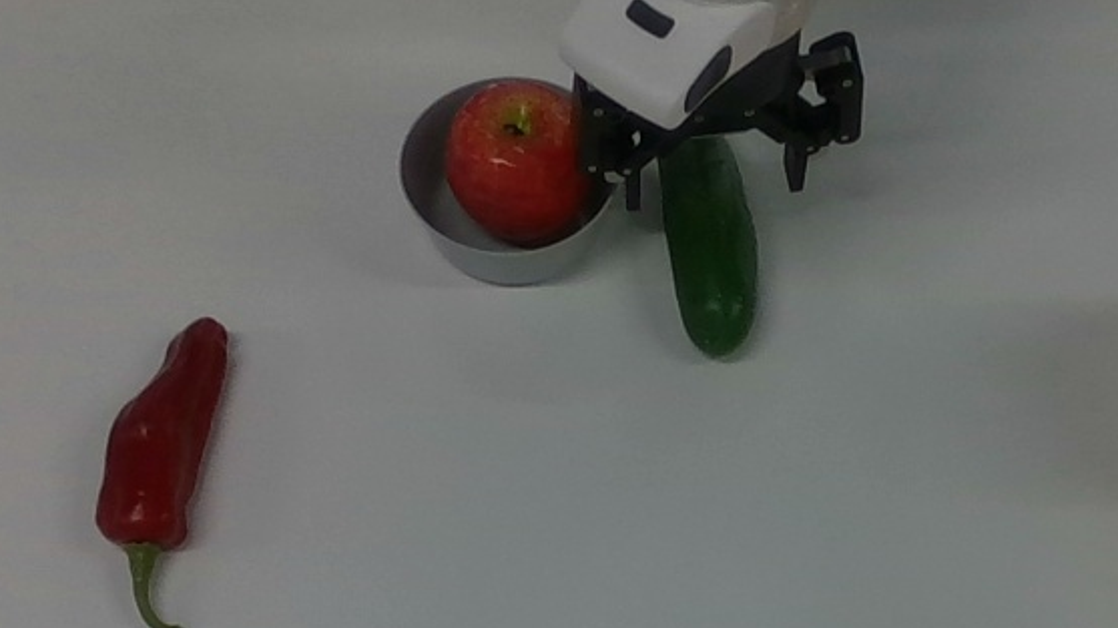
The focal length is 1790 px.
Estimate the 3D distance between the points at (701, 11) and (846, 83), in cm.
14.2
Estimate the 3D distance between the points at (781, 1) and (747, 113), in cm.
11.3
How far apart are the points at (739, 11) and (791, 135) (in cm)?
15.5
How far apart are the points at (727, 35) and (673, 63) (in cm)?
2.7
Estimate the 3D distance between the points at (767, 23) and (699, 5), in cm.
3.4
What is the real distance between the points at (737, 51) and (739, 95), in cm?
5.9
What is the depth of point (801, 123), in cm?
92.3
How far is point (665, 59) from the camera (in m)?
0.77
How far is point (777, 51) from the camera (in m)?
0.82
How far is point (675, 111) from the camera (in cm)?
77.2
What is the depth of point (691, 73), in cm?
76.5
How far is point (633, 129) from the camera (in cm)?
93.0
